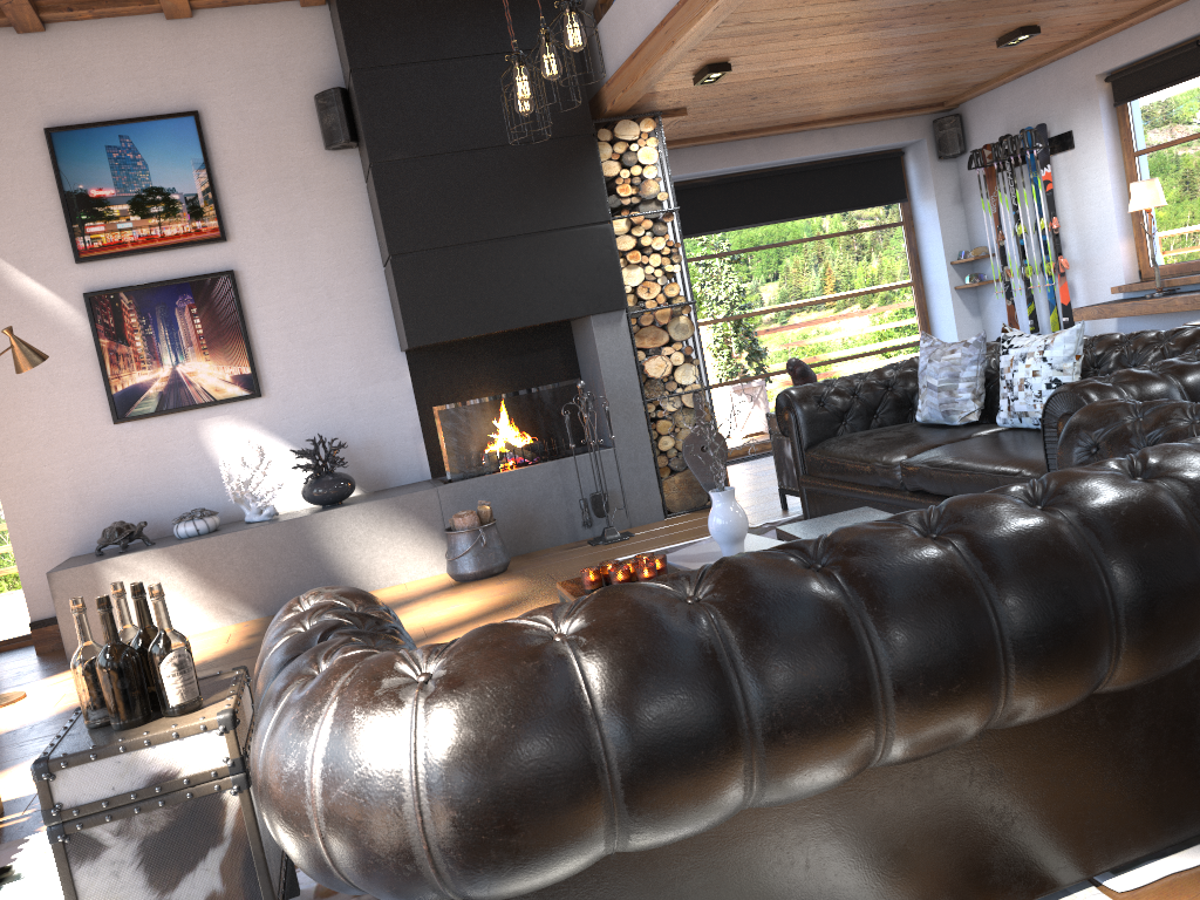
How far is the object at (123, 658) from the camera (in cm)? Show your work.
Edges: (101, 596), (133, 728)
Physical size ≈ 29.1 cm
Size in pixels = √((133 - 101)² + (728 - 596)²) = 136 px
Focal length ≈ 1040 px
Distance = focal length × physical size / size in pixels = 1040 × 29.1 / 136 = 222.5 cm
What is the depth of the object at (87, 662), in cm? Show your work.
Edges: (80, 597), (93, 728)
Physical size ≈ 29.0 cm
Size in pixels = √((93 - 80)² + (728 - 597)²) = 132 px
Distance = focal length × physical size / size in pixels = 1040 × 29.0 / 132 = 228.5 cm
